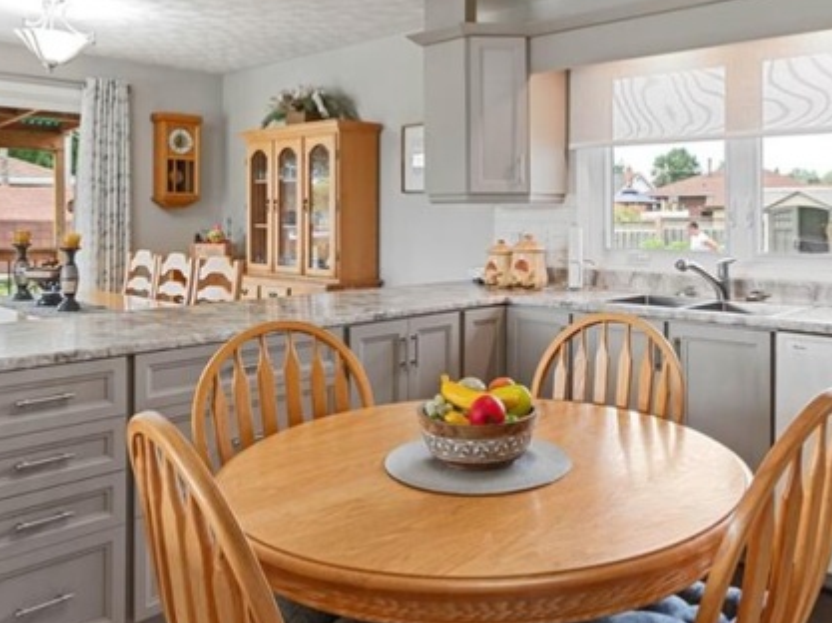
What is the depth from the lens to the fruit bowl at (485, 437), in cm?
152.0
